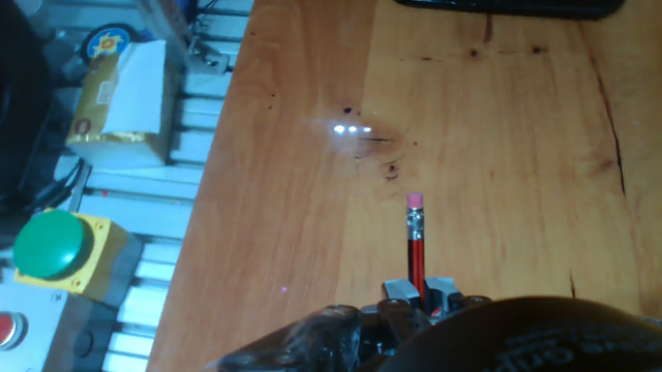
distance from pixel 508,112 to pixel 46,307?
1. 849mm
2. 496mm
2
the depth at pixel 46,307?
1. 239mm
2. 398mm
2
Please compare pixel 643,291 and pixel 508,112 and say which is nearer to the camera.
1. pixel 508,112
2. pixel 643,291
2
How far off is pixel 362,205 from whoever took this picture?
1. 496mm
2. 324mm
1
